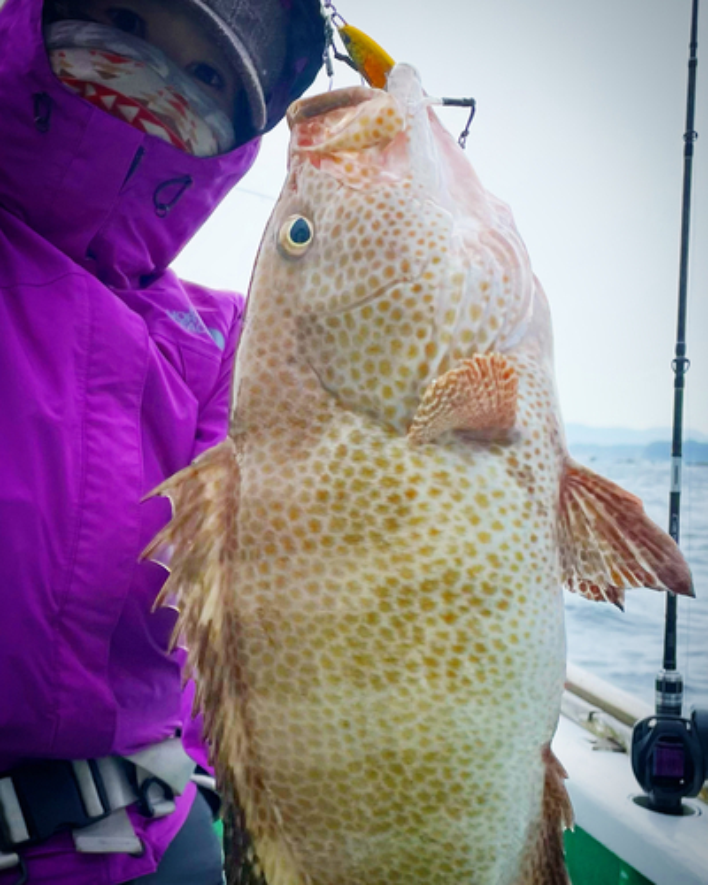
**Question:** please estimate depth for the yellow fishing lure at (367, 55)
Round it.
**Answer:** 97 centimeters

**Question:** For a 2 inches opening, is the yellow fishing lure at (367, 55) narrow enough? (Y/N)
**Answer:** Y

